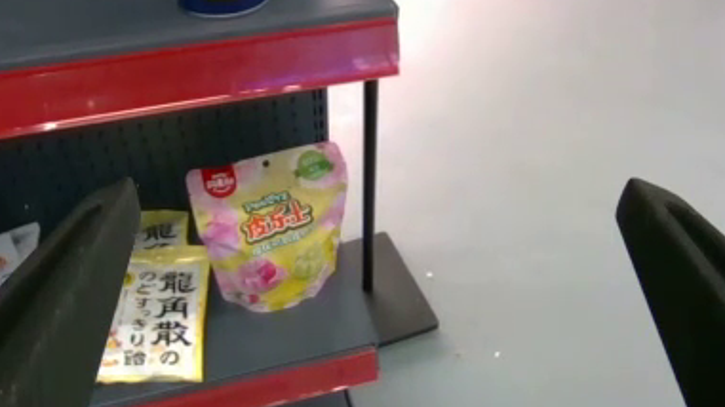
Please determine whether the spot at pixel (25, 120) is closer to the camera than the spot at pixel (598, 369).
yes
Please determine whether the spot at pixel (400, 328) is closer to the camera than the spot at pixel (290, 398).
no
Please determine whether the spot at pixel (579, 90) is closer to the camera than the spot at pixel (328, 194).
no
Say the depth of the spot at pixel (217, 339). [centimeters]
74.8
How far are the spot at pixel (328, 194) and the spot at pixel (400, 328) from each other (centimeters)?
76.3
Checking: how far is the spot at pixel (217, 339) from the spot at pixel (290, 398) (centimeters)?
11.2
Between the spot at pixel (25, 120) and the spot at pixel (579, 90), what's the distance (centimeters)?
210.9
